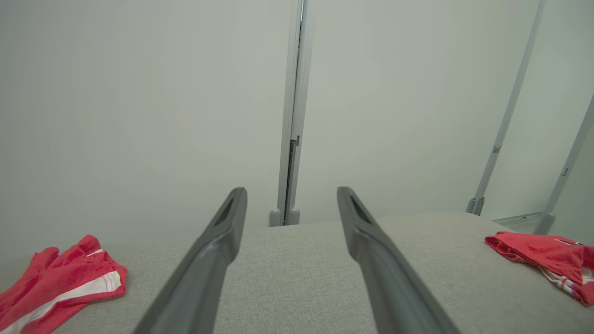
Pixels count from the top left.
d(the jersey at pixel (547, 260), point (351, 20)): 0.734 metres
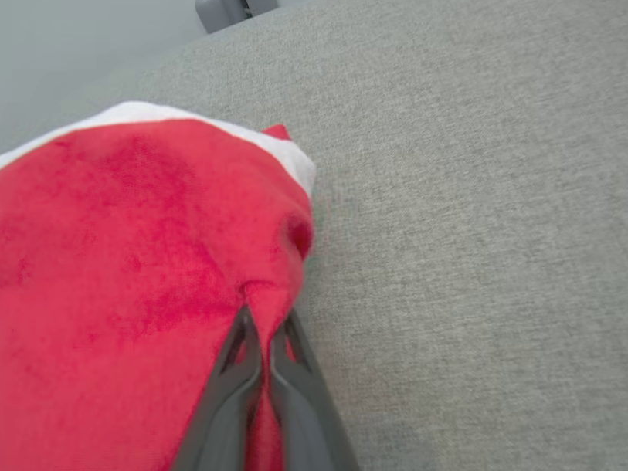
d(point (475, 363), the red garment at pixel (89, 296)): 0.125 metres
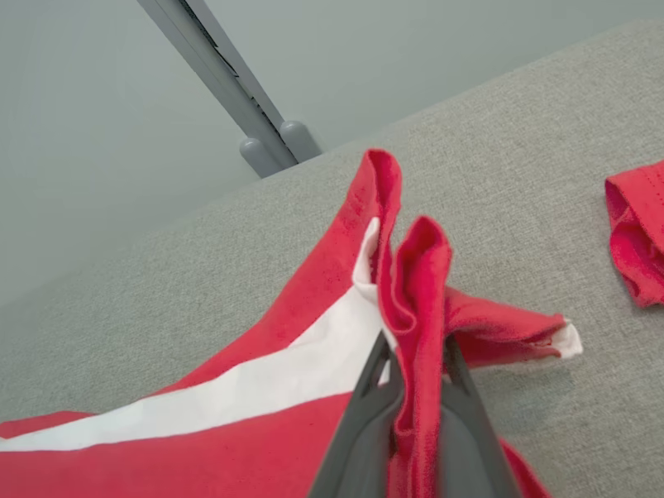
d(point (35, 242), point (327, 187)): 0.729 metres
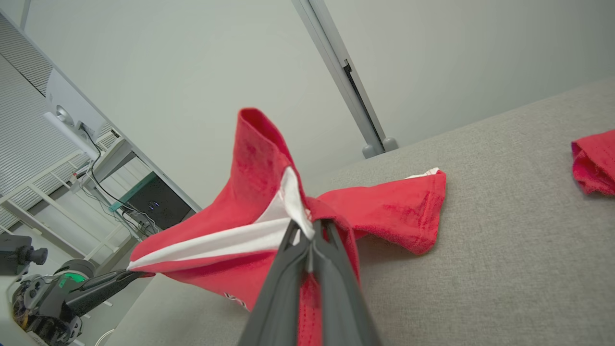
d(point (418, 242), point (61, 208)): 2.915 metres
